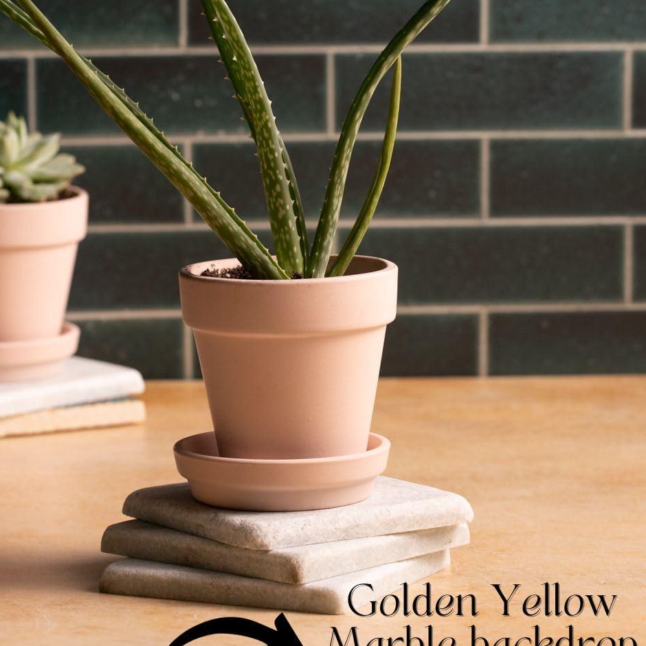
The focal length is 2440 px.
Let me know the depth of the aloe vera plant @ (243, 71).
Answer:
Around 88.8 centimeters
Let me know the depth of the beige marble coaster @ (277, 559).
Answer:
Around 86.9 centimeters
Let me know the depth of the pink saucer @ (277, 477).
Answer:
Around 88.1 centimeters
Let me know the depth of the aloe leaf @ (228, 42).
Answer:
Around 88.7 centimeters
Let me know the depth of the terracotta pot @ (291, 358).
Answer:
Around 87.6 centimeters
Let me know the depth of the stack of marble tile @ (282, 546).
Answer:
Around 87.2 centimeters
